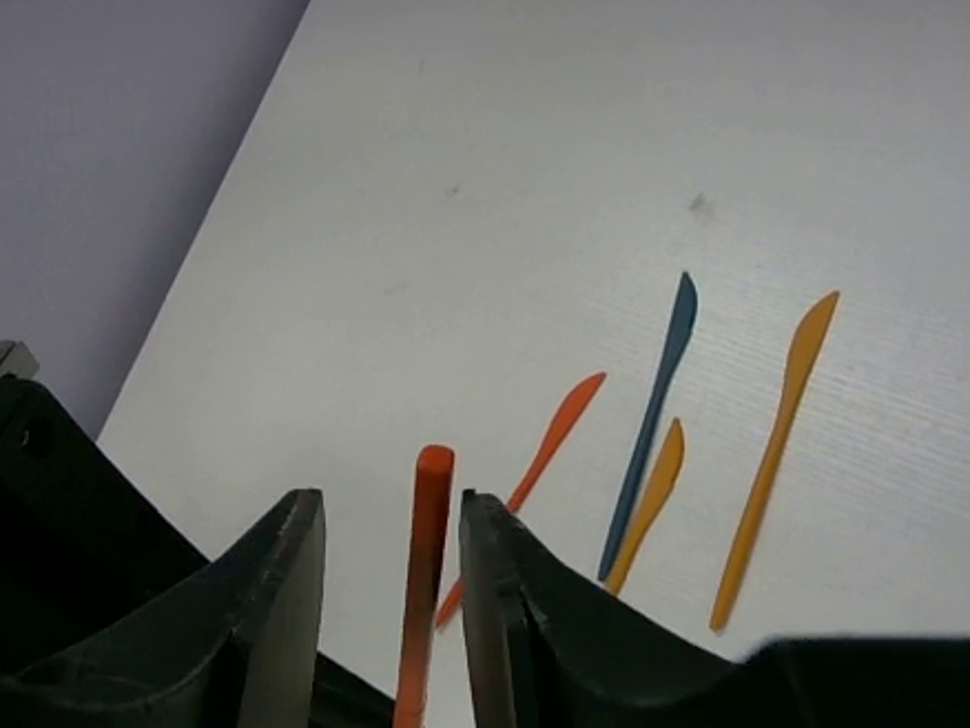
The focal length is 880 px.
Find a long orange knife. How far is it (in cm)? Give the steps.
Position in the image: (811, 328)
Edges: (711, 627), (821, 300)
Apparent size = sqrt((821 - 711)**2 + (627 - 300)**2) = 345 px
Actual size ~ 18.2 cm
Distance = focal length * actual size / apparent size = 880 * 18.2 / 345 = 46.4 cm
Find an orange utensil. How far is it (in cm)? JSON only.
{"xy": [585, 390], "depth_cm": 53.2}
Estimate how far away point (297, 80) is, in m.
0.82
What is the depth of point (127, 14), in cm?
78.0
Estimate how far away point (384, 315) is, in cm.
65.7
